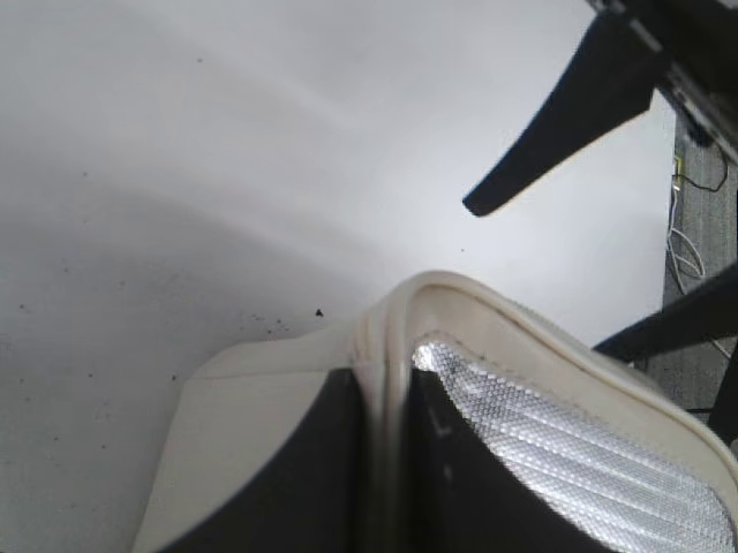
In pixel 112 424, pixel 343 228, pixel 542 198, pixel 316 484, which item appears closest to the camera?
pixel 316 484

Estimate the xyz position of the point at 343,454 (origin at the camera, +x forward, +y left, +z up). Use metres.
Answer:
(0.085, 0.004, -0.029)

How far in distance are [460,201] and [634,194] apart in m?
0.145

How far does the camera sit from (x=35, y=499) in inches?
7.73

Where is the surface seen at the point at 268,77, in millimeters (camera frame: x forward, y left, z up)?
(276, 49, 87)

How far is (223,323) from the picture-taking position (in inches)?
9.45

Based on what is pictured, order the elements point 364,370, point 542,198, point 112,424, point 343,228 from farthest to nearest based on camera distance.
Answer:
1. point 542,198
2. point 343,228
3. point 112,424
4. point 364,370

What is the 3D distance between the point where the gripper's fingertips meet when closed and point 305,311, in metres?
0.142

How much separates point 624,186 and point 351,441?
0.346 m

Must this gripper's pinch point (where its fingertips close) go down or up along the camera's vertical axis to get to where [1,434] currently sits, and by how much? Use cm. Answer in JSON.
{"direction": "down", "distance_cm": 2.6}

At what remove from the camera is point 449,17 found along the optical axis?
1.122 ft

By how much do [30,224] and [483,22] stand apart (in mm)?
277

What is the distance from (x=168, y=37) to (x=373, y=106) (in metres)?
0.104

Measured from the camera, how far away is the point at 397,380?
10.6 centimetres

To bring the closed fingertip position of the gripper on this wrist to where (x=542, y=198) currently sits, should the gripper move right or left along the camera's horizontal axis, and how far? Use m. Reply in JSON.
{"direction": "right", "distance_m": 0.102}

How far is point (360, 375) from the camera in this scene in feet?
0.361

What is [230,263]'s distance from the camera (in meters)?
0.247

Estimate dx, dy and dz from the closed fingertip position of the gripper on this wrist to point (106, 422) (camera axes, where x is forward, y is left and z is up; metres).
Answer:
(0.093, 0.100, -0.026)

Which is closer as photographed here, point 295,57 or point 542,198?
point 295,57

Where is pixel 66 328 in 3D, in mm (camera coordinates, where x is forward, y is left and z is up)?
(213, 112, -27)

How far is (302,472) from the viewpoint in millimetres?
79

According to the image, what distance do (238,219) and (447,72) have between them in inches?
6.27

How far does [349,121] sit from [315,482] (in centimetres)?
23.8

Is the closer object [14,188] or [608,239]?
[14,188]

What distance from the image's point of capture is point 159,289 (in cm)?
23.2

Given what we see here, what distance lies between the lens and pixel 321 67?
0.956 feet
